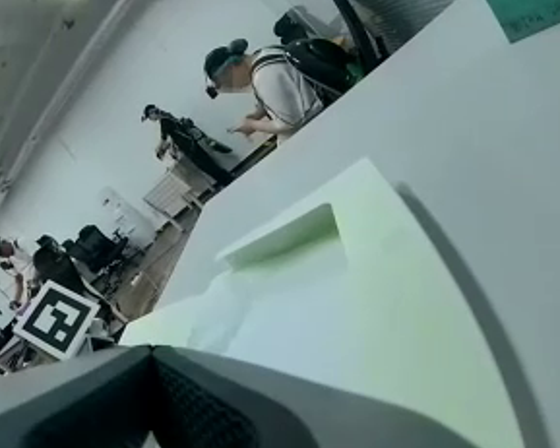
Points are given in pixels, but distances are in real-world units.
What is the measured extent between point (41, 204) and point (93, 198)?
54.62 inches

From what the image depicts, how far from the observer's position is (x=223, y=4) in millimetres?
3307

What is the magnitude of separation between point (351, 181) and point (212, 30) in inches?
162.04

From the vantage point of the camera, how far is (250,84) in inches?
57.43

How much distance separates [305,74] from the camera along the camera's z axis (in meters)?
1.240

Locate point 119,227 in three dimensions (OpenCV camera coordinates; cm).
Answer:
(-286.3, 9.7, 475.8)

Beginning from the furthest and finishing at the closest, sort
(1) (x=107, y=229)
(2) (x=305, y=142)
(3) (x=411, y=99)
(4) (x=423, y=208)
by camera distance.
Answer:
(1) (x=107, y=229), (2) (x=305, y=142), (3) (x=411, y=99), (4) (x=423, y=208)

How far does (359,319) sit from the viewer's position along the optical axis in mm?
195

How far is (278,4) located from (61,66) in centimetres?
303.5

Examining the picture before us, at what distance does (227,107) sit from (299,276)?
403.6cm

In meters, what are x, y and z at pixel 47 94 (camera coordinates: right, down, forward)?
(-3.273, -1.989, 3.133)

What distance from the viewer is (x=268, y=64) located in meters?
1.293

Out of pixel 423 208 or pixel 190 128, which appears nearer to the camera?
pixel 423 208

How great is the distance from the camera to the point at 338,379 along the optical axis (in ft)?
0.766

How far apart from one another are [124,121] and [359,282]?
4692 millimetres

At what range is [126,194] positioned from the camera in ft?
14.756

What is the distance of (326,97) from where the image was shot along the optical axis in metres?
1.336

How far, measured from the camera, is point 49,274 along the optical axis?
5.765ft

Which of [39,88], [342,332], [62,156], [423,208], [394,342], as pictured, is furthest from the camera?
[62,156]

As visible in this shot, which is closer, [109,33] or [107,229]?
[109,33]

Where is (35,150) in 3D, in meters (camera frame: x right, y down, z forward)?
(-4.333, -1.381, 3.964)

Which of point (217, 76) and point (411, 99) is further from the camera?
point (217, 76)

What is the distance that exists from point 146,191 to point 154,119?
4.474 ft
